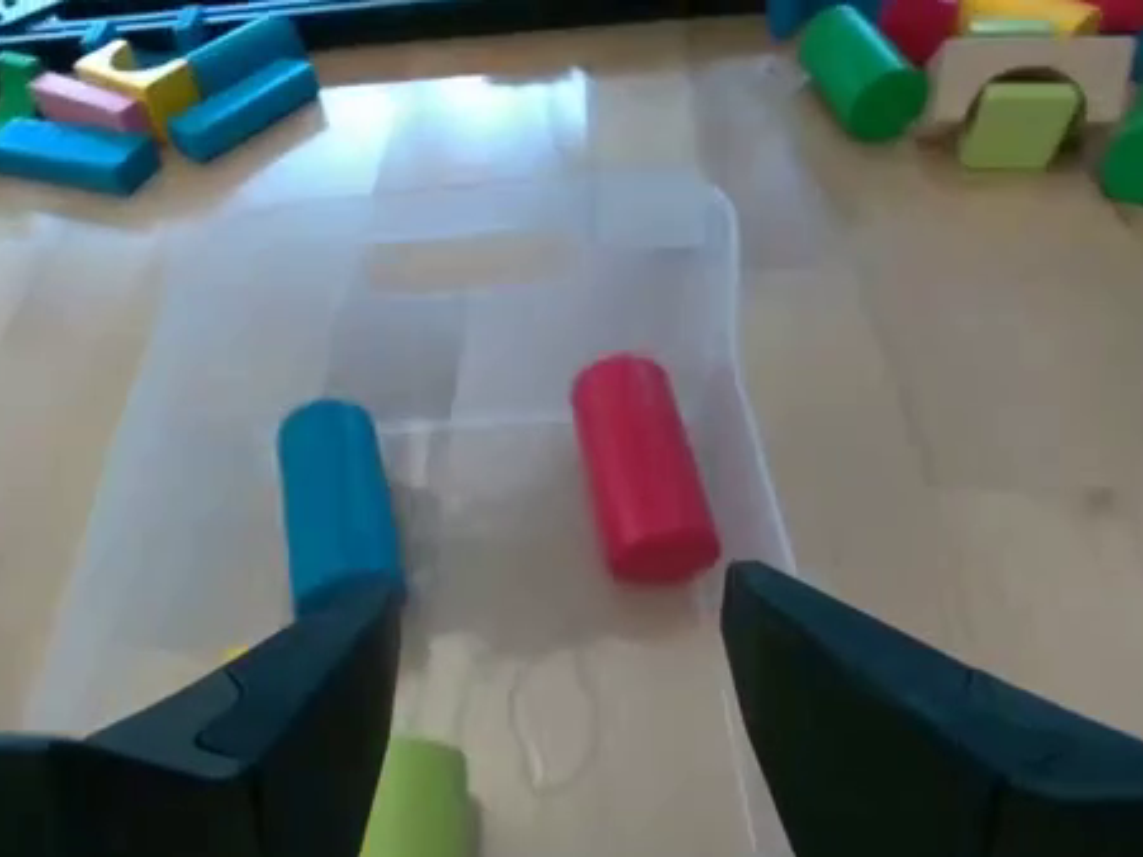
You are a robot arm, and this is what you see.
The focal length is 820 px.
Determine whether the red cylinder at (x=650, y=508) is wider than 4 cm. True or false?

False

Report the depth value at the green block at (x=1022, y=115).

30.2 cm

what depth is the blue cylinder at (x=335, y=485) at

22.0 cm

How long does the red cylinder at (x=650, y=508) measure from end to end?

6.6 cm

